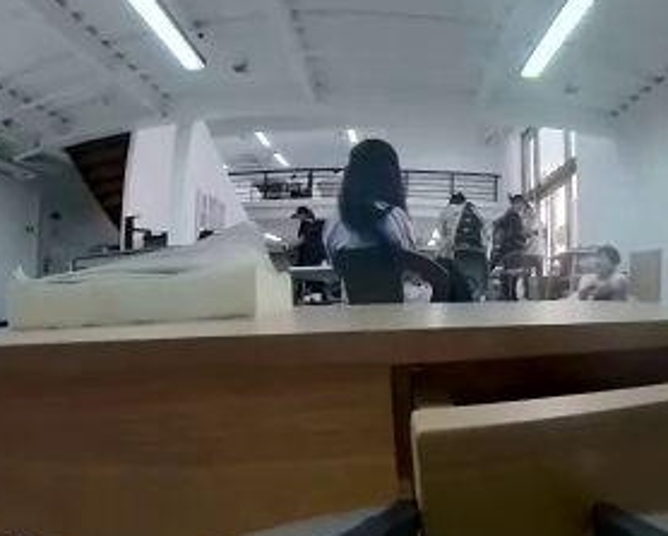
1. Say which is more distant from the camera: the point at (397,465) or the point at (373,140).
The point at (373,140)
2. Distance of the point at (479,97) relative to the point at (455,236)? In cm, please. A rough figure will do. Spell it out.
Two hundred twenty-eight centimetres
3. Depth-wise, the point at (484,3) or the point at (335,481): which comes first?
The point at (335,481)
